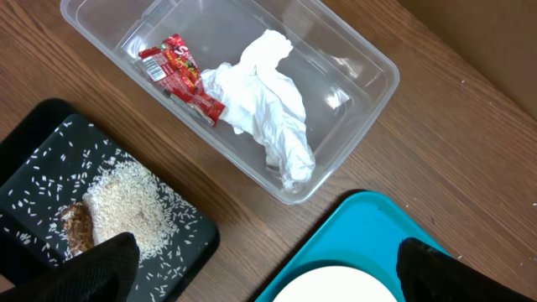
fingertips to the teal tray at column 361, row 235: 31.5 cm
jaw tip to the brown food scrap distance: 32.8 cm
lateral gap from the gripper to the red wrapper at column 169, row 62: Left by 13.0 cm
remaining gripper advance to the red wrapper: 29.3 cm
